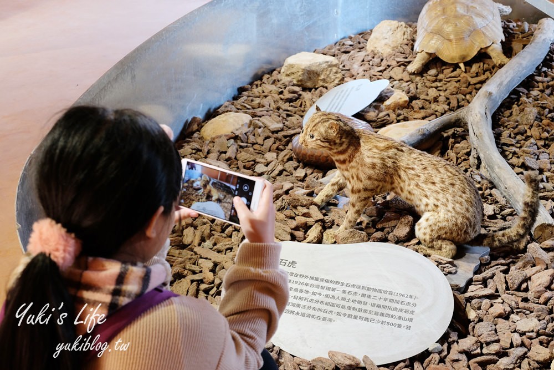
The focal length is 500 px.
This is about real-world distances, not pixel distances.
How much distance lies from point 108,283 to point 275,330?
0.68m

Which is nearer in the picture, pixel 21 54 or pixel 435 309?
pixel 435 309

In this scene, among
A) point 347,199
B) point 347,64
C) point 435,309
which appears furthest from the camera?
point 347,64

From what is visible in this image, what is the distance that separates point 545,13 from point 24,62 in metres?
6.41

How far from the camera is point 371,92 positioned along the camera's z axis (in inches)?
207

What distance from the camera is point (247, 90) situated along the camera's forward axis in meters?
5.87

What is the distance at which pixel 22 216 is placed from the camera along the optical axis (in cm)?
276

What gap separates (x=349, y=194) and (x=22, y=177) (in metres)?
2.11

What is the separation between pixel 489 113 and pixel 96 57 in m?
4.47

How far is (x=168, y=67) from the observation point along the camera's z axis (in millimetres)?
4633

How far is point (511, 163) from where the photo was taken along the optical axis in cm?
443

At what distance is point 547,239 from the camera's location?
3387 millimetres

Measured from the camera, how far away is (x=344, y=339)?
9.02 ft

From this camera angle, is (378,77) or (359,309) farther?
(378,77)

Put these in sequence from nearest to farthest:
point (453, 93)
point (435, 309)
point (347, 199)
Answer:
point (435, 309), point (347, 199), point (453, 93)

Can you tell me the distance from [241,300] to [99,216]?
60 centimetres

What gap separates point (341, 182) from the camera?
12.4 feet

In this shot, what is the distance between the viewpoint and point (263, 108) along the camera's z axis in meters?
5.41

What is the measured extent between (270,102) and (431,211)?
2706 millimetres

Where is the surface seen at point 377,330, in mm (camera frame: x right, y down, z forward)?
(556, 805, 2768)

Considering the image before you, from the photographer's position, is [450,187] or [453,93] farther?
[453,93]

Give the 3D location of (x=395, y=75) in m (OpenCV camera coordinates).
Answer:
(1.39, -1.29, 5.88)

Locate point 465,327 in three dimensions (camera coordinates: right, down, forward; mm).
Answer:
(1092, 824, 2908)
